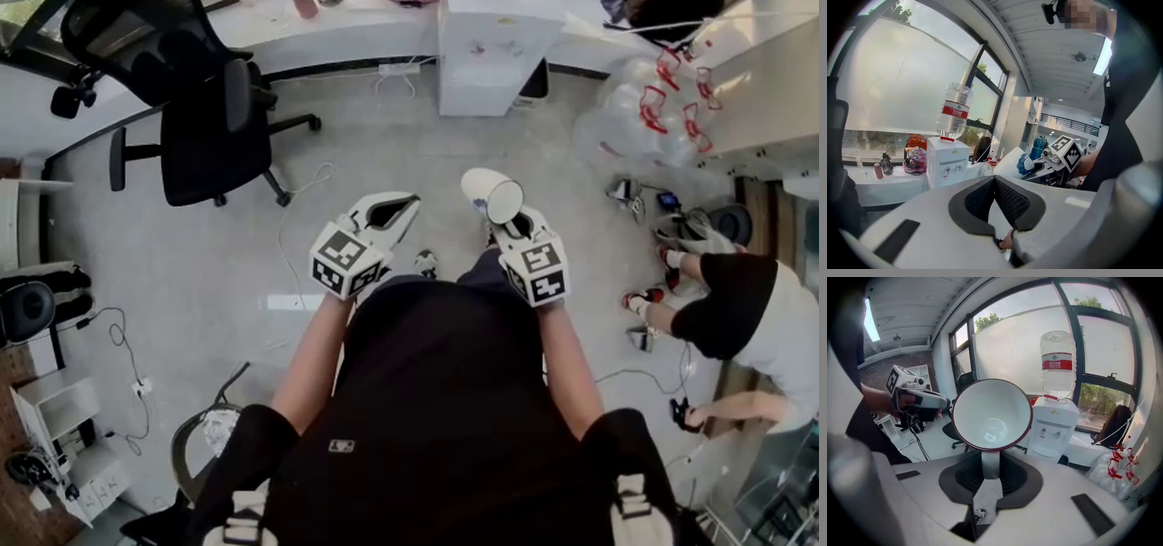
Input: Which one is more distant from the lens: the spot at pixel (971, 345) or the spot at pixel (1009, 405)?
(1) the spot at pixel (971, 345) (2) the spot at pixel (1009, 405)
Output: 1
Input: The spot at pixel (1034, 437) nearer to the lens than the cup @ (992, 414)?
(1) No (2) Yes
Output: 1
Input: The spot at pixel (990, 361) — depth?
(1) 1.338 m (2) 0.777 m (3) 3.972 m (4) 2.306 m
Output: 1
